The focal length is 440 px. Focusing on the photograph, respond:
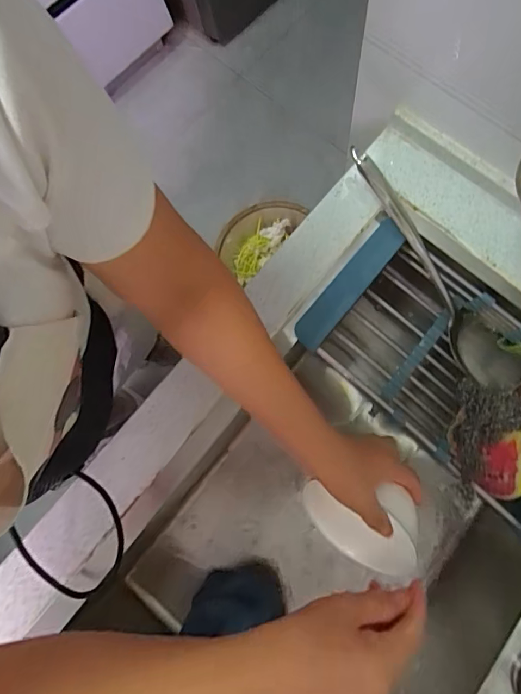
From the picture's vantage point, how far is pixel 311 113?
133.8cm

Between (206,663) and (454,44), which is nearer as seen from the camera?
(206,663)

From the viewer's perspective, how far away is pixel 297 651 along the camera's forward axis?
0.378 meters

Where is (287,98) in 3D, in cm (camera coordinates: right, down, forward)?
(9.5, -86.6, 134.8)

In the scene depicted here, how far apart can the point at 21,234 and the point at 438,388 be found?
1.706 ft

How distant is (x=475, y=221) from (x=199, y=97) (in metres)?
1.340

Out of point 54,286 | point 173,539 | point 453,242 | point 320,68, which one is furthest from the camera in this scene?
point 320,68

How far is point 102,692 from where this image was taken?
35.6 cm

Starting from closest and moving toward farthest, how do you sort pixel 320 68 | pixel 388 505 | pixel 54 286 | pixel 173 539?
pixel 54 286 < pixel 388 505 < pixel 173 539 < pixel 320 68

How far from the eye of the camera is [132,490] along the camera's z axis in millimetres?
533

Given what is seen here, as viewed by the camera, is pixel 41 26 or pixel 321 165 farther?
pixel 321 165

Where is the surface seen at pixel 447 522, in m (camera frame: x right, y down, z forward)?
(0.279, 0.239, 0.676)

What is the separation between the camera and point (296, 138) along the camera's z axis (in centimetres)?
142.1

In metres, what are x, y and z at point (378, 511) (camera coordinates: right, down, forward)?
(0.117, 0.143, 0.446)

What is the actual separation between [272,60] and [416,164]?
44.16 inches

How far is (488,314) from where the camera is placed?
21.18 inches

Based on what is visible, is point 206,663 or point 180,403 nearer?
point 206,663

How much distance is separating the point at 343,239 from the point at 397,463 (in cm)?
25.5

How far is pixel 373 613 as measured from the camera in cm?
39.1

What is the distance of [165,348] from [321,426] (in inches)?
23.05

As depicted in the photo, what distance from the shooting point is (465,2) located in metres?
0.392

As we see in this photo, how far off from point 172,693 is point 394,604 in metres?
0.169

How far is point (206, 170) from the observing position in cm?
167.2
